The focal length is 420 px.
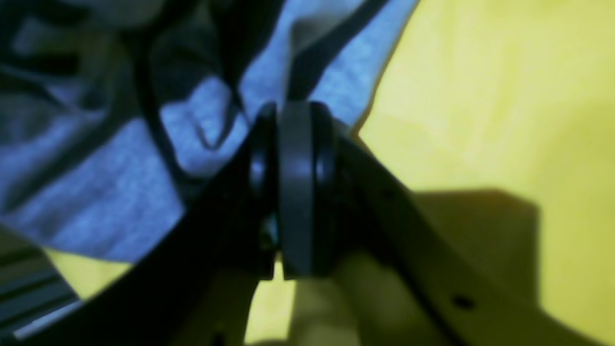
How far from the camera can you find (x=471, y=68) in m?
0.131

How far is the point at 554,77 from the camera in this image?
125mm

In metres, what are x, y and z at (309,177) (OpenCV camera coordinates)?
(0.000, 0.001, 0.091)

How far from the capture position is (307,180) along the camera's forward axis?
0.299ft

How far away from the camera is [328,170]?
91 millimetres

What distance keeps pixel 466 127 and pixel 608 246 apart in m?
0.053

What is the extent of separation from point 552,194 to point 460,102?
39 mm

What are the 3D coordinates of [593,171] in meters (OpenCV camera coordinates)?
(0.085, -0.001, 0.125)

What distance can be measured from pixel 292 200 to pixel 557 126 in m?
0.088

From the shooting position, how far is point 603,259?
0.417ft

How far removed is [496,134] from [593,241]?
0.042 meters

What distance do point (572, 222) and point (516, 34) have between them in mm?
59

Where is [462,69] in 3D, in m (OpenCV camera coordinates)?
(0.049, -0.033, 0.132)

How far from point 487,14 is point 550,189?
57mm

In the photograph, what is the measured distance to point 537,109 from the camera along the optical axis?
0.418 ft

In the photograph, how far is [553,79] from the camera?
0.125 meters

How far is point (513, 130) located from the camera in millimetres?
130

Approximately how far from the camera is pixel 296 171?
0.091 m
